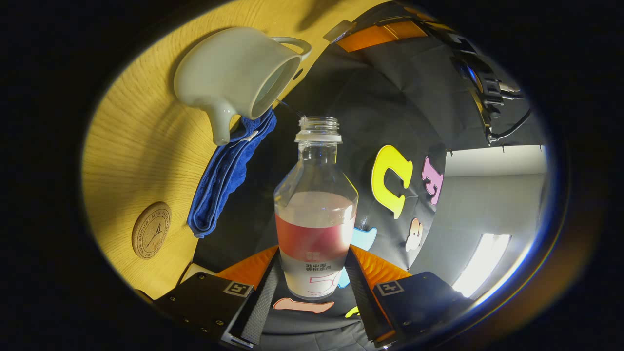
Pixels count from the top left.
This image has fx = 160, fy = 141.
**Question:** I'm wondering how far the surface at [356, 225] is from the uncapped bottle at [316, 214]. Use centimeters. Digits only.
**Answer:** 51.2

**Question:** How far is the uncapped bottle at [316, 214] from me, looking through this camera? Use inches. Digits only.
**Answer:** 3.3

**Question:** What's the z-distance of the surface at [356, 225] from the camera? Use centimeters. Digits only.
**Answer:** 53.9

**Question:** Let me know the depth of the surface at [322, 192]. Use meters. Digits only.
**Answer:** 0.088

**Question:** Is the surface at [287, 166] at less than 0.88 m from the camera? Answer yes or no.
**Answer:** Yes

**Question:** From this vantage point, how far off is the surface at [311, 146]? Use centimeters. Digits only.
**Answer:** 9.2

